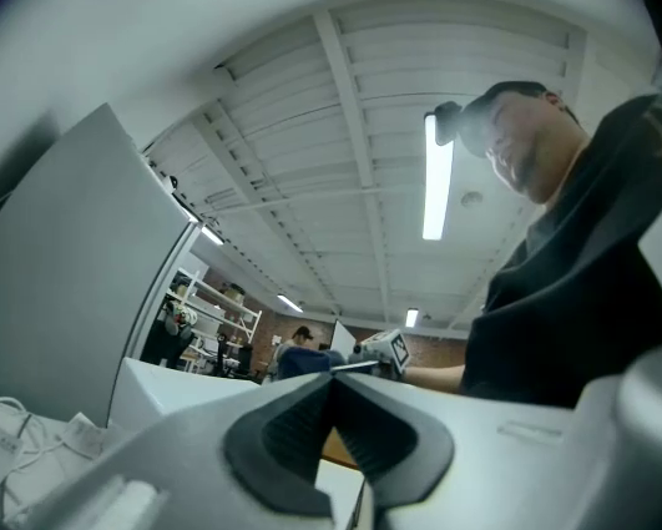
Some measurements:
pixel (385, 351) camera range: 30 cm
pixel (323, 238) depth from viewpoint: 285 cm
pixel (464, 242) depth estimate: 218 cm
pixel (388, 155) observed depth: 157 cm
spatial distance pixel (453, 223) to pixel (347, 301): 315 cm
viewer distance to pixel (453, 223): 200 cm
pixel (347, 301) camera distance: 463 cm
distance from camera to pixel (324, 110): 135 cm
